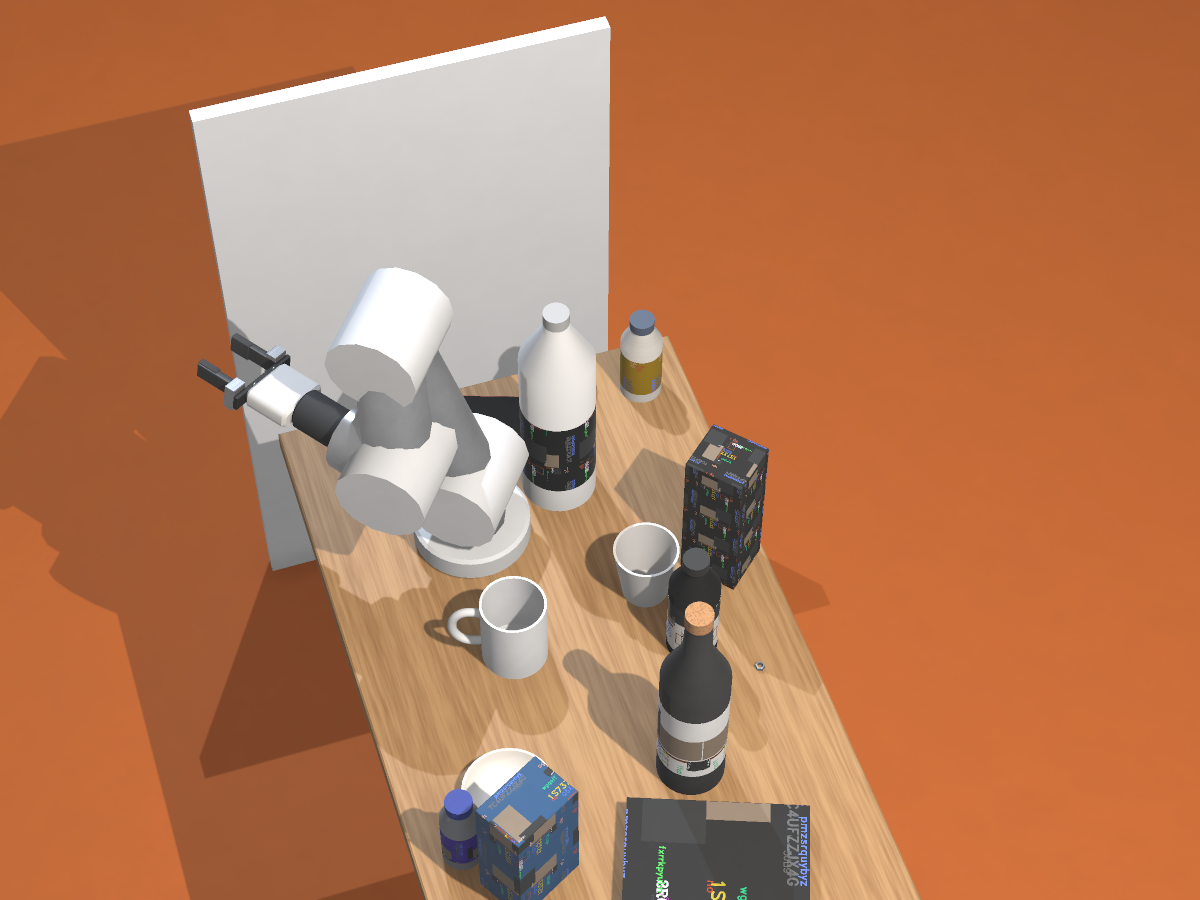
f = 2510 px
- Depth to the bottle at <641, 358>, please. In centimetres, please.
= 301
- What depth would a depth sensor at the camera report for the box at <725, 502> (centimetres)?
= 279
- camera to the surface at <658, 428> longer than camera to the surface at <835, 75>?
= no
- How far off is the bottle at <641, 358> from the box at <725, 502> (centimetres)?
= 29
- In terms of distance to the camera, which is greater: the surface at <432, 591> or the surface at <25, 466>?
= surface at <25, 466>
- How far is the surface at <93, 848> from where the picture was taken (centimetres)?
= 344
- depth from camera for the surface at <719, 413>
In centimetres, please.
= 390
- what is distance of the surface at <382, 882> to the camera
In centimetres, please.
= 341
